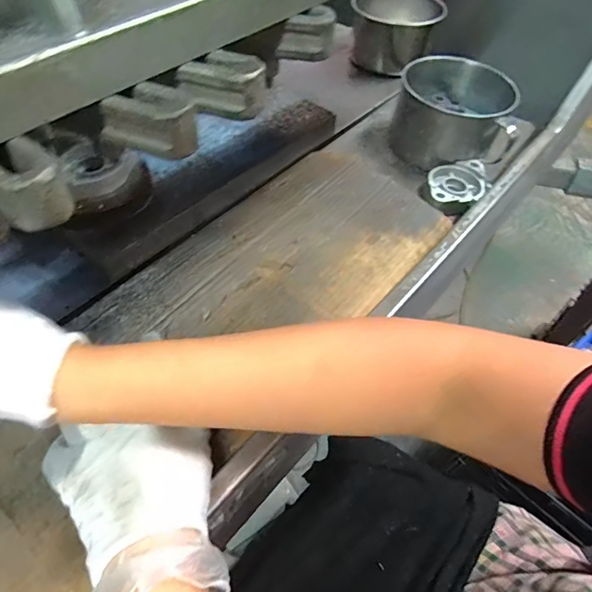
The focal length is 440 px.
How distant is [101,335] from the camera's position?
1.213 feet

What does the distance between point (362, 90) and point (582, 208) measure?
1.59 meters

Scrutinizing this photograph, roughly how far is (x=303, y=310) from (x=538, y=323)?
143.9 cm

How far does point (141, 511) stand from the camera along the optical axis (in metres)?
0.24

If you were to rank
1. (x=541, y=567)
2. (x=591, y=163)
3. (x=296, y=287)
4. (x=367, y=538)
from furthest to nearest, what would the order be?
(x=591, y=163) → (x=367, y=538) → (x=541, y=567) → (x=296, y=287)

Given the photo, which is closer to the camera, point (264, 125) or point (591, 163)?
point (264, 125)

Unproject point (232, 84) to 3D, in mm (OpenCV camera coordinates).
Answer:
(-38, -125, 260)

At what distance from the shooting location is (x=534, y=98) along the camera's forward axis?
92.3 centimetres

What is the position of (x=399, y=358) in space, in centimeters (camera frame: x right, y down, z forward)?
(6.3, 3.9, 27.1)

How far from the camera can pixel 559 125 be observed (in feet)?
2.00

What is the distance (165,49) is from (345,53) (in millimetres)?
601

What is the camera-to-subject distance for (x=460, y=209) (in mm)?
531

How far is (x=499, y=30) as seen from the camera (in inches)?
34.66

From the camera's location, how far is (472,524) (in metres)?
0.53

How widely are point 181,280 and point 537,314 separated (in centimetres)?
151.5

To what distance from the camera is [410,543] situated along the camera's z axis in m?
0.57

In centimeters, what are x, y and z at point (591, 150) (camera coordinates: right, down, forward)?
(61.0, -30.2, 95.3)

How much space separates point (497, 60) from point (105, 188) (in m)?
0.87

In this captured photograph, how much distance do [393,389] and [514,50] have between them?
0.89 m

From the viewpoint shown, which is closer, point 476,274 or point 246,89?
point 246,89

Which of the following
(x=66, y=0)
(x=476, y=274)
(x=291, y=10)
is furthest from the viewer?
(x=476, y=274)

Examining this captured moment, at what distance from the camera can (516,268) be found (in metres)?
1.66

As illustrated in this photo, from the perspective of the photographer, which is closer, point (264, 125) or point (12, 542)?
point (12, 542)
